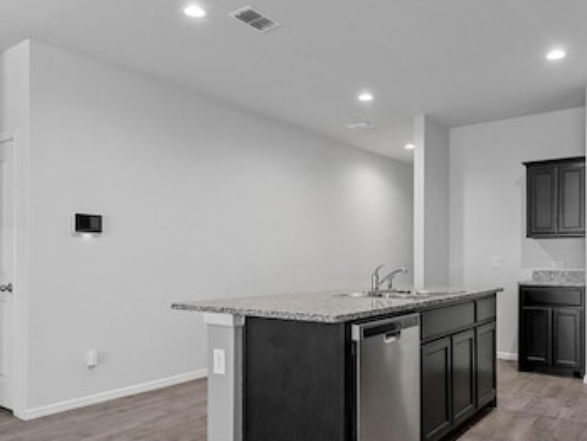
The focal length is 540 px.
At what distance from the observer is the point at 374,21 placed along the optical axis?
3.71 meters

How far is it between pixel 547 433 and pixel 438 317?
1.23 meters

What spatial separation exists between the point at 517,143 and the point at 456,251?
1.44 metres

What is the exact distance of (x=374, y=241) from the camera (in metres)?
8.09

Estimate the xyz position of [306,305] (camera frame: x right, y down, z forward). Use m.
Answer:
(0.08, 0.43, 2.68)

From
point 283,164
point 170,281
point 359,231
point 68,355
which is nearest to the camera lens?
point 68,355

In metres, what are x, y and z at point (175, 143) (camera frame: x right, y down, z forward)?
(-1.09, -0.72, 5.27)

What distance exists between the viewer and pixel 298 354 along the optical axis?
2506mm

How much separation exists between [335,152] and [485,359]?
4.15m

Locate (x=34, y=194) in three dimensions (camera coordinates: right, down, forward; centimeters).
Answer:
(-190, -18, 423)

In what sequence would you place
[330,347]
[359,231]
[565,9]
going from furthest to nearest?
[359,231]
[565,9]
[330,347]

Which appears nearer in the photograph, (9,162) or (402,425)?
(402,425)

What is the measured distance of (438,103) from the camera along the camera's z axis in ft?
18.3

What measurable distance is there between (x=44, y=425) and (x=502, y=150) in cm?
527

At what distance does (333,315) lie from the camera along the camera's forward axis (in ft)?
7.50

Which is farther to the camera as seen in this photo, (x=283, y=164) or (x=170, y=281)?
(x=283, y=164)

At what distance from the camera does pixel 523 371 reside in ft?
17.2

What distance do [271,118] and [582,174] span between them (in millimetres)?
3429

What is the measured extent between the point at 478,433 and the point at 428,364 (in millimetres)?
893

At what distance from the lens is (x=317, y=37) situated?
4.04 m

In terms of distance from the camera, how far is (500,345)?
6017 millimetres

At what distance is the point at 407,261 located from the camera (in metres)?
8.96
